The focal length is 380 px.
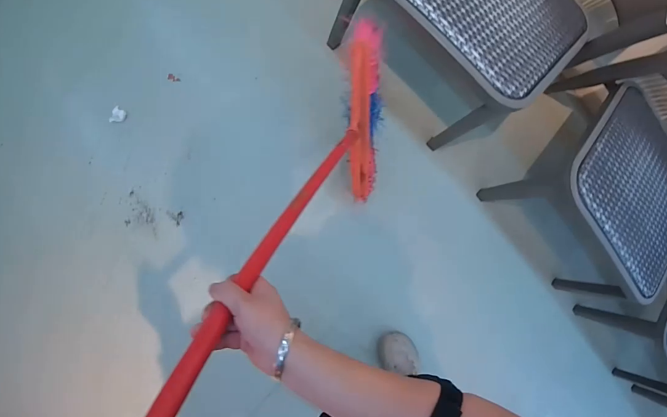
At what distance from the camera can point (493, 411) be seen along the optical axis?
0.264m

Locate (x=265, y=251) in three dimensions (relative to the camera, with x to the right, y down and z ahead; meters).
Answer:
(-0.075, 0.046, 0.410)

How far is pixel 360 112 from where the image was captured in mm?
744

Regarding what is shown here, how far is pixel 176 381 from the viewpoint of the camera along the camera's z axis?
261mm

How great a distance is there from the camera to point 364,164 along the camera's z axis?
2.752 feet

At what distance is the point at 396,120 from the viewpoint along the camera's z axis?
1022mm

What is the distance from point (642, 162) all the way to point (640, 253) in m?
0.231

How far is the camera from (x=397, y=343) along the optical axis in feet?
3.010

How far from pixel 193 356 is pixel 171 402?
46 mm

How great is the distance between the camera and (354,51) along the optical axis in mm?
715

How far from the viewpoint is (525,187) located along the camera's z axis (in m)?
1.069

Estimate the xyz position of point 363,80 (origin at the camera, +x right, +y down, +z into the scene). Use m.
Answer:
(0.052, -0.254, 0.720)

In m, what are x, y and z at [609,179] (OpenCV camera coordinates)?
(0.603, -0.083, 0.674)

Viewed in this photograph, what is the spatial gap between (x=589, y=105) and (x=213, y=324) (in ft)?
4.548

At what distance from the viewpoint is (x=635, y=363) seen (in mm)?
1055
